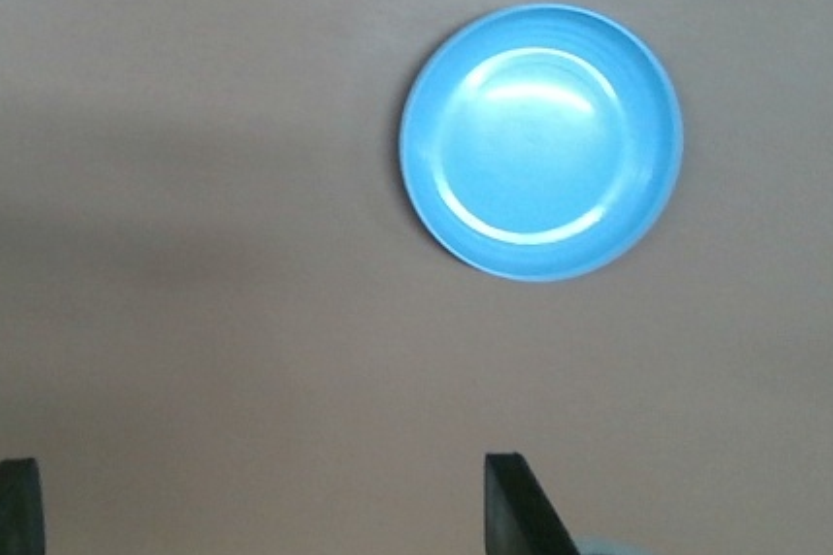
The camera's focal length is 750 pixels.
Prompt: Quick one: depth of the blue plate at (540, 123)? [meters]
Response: approx. 0.549 meters

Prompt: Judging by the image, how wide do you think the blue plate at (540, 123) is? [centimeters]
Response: approx. 19.7 centimeters

